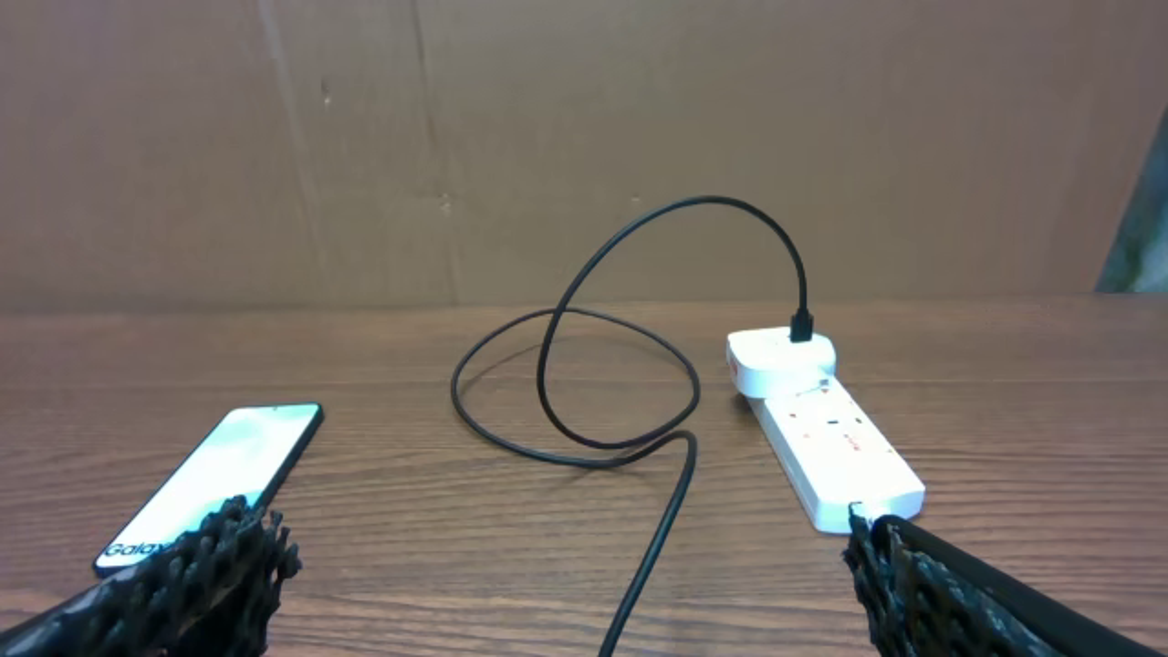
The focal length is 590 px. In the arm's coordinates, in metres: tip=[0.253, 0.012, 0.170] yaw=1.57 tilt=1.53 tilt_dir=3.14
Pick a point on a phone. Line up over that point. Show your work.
Phone: pixel (241, 462)
Going straight down, the gripper lands: below the picture
Error right in the picture ~ -0.237 m
Error up in the picture ~ 0.244 m
Picture right, in the arm's axes = (cos(yaw), sin(yaw)) = (cos(1.57), sin(1.57)) = (0.001, 1.000)
Picture up, in the arm's axes = (-sin(yaw), cos(yaw)) = (-1.000, 0.001)
Move = error right * picture right + error up * picture up = -0.237 * (0.001, 1.000) + 0.244 * (-1.000, 0.001) = (-0.244, -0.237) m
Goal = tip + move = (0.253, 0.012) + (-0.244, -0.237) = (0.009, -0.225) m
Distance to move = sqrt((-0.244)**2 + (-0.237)**2) = 0.340 m
Lined up to begin with (within 0.02 m)? 0.340 >= 0.02, so no
